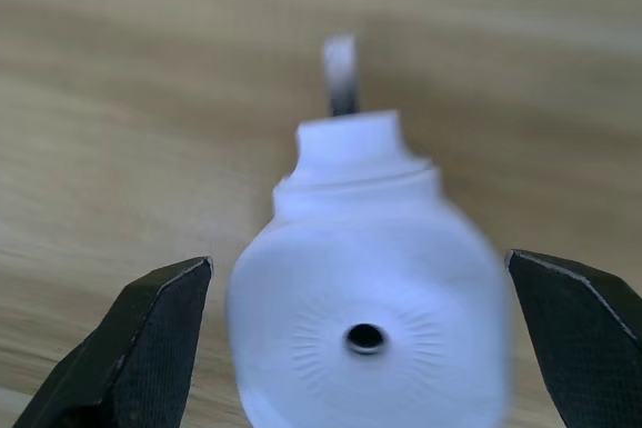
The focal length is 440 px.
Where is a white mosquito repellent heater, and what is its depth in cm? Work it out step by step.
Position in the image: (369, 345)
Edge pixels: (243, 253), (493, 253)
Size in the image = 493 - 243 = 250 px
Physical size ~ 4.8 cm
Depth = focal length * physical size / size in the image = 440 * 4.8 / 250 = 8.4 cm
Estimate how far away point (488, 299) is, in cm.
7.9
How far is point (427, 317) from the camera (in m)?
0.08
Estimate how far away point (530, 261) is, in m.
0.09
